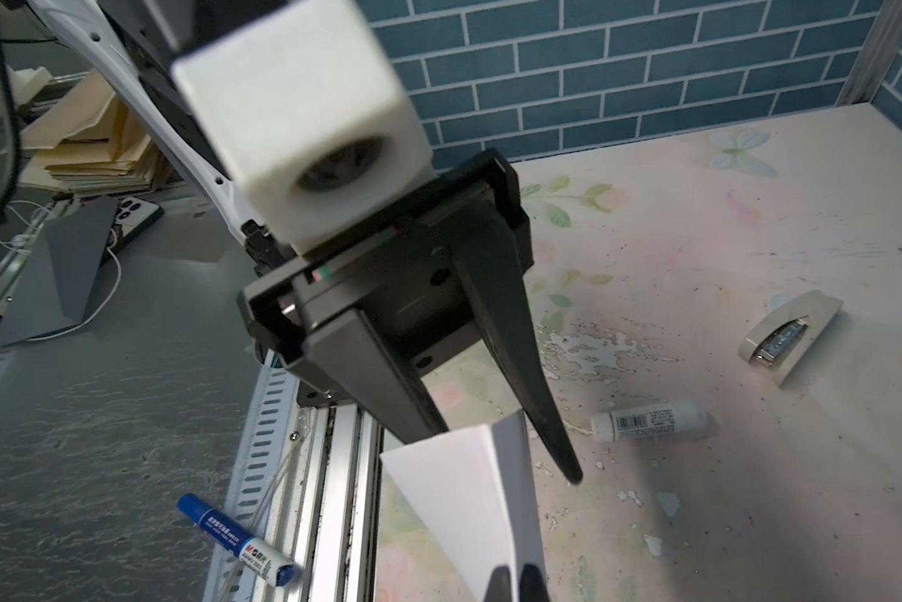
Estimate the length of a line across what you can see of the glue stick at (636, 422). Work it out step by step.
Real size: about 9.5 cm
Edges: (592, 429), (701, 413)
Size in the image = sqrt((701 - 592)^2 + (429 - 413)^2) = 110 px
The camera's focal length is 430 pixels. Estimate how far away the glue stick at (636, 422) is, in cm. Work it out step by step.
Distance = focal length * real size / size in the image = 430 * 9.5 / 110 = 37.1 cm
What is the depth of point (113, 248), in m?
0.607
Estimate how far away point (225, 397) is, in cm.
46.1
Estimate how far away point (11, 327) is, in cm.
54.1
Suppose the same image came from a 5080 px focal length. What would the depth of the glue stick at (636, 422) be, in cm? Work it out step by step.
Distance = focal length * real size / size in the image = 5080 * 9.5 / 110 = 438.7 cm
